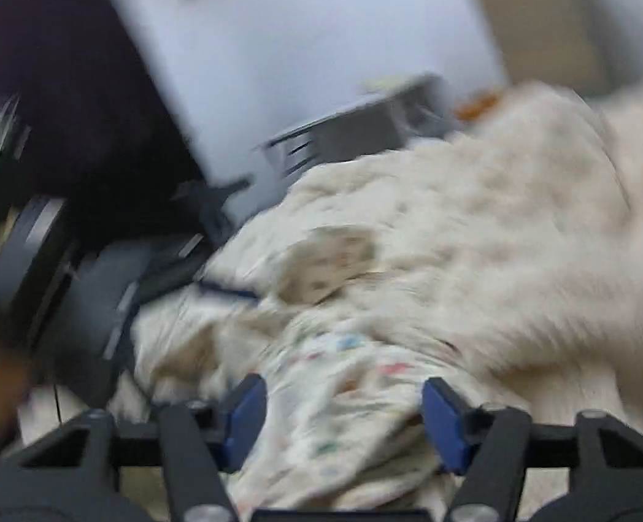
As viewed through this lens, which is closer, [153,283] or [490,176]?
[153,283]

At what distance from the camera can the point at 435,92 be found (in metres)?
2.058

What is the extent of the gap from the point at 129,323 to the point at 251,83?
2.843m

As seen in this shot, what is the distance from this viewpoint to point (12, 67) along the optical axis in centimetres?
170.2

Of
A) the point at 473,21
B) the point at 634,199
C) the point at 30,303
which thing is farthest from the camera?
the point at 473,21

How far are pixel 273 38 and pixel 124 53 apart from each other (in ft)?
2.912

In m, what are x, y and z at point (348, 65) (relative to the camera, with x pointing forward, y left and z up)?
(2.310, -0.136, 1.059)

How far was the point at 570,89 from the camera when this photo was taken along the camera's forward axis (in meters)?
1.320

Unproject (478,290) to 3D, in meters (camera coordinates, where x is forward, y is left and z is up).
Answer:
(0.332, -0.119, -0.022)

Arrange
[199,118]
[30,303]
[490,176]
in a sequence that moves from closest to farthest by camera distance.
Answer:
[30,303] < [490,176] < [199,118]

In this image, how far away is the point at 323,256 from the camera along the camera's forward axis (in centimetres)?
50.1

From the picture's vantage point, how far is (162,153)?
7.556 ft

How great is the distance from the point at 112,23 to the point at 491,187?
94.68 inches

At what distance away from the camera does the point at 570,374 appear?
0.244m

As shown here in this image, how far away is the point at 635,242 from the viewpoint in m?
0.426

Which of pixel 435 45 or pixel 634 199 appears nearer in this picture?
pixel 634 199

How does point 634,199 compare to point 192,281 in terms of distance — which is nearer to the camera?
point 192,281

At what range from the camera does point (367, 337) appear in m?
0.339

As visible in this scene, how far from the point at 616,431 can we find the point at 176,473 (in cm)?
8.3

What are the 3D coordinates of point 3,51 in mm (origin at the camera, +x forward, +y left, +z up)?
(1663, 1578, 1048)

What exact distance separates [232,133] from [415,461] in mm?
2708

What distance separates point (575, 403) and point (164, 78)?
2699 millimetres

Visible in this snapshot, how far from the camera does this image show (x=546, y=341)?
253 millimetres
